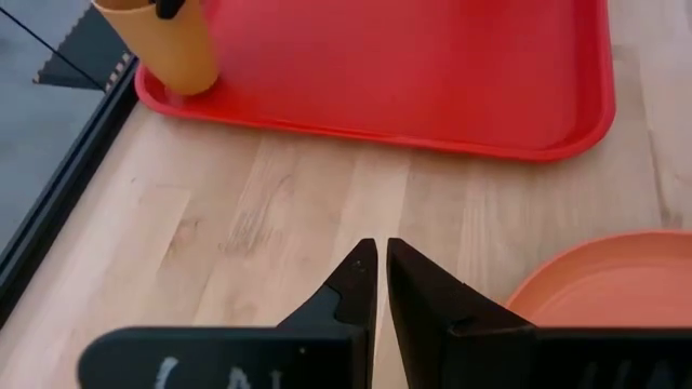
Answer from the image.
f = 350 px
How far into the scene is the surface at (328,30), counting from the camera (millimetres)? 382 millimetres.
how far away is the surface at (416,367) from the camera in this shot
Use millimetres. 77 millimetres.
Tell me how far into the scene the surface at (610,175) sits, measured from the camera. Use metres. 0.275 metres.
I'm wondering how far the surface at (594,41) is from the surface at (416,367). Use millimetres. 357 millimetres.
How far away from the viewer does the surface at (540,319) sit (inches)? 9.1 inches.
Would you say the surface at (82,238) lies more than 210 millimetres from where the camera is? Yes.
